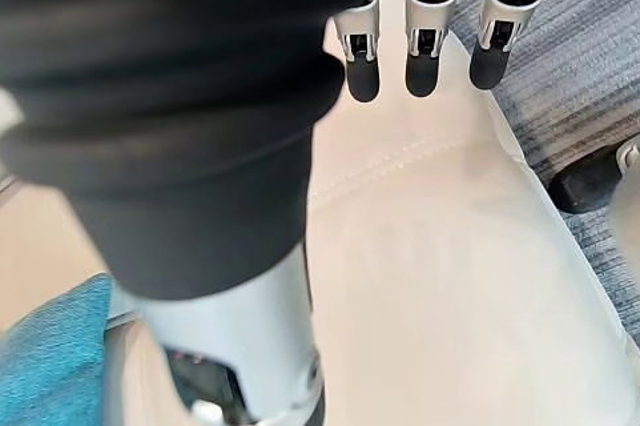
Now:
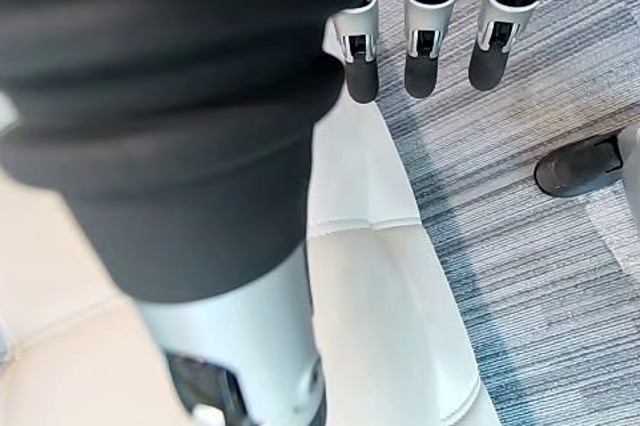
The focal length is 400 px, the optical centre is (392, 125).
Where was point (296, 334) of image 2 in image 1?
on the gripper
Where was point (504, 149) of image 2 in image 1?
[600, 89]
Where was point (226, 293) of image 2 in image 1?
on the gripper
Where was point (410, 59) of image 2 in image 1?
on the gripper
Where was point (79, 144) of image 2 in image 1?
on the gripper
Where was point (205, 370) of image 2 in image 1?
on the gripper
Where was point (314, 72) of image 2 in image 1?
on the gripper
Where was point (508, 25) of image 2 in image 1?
on the gripper
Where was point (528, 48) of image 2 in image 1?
out of view
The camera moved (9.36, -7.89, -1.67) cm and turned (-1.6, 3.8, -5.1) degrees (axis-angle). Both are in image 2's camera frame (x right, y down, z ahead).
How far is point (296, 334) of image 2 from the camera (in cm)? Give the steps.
Same point in image 1: it moves with the camera, so can't triangulate
Depth ~ 7.2 cm
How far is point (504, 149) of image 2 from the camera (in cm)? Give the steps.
Same point in image 1: (600, 89)
Lens distortion: small
Corrected for the turn = (600, 89) rotated by (1.6, -3.8, 5.1) degrees = (571, 96)
Parallax in x = 571 - 504 = 67 px
Pixels from centre = 571 - 392 = 179 px
Depth = (focal length * move right - pixels from centre * move ahead) / parallax = (400 * 9.36 - 179 * (-1.67)) / 67 = (3744 - (-298.93)) / 67 = 4042.93 / 67 = 60.3 cm
